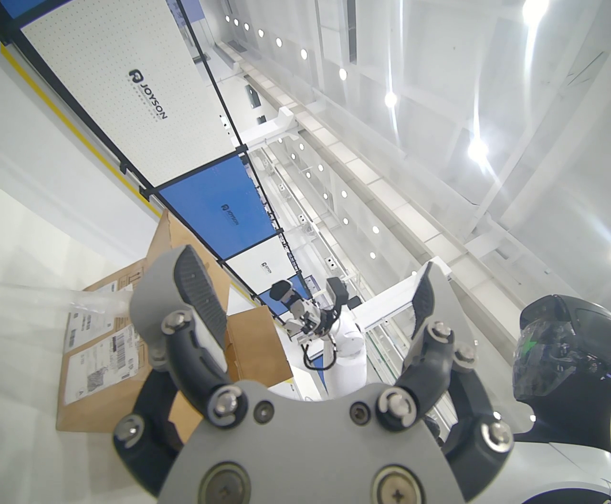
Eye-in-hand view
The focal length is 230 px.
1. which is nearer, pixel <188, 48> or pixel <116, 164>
pixel <188, 48>
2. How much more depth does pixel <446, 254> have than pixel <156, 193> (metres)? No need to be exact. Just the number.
2.3
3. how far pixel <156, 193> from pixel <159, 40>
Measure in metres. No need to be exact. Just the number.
1.3
